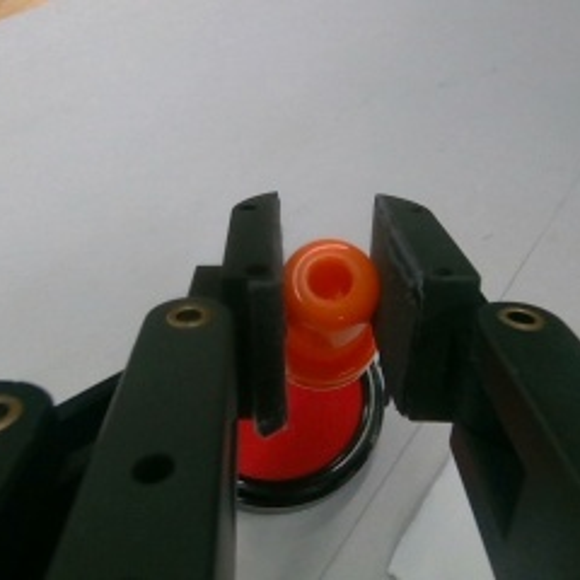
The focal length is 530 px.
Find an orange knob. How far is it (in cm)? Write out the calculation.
Location: (329, 288)
Endpoints: (332, 240), (332, 387)
Span in pixels = 387 − 240 = 147 px
Physical span ≈ 3.0 cm
Distance = focal length × physical span ÷ span in pixels = 530 × 3.0 ÷ 147 = 10.8 cm
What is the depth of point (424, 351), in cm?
8.1
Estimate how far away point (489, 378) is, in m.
0.068
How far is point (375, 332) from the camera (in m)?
0.103
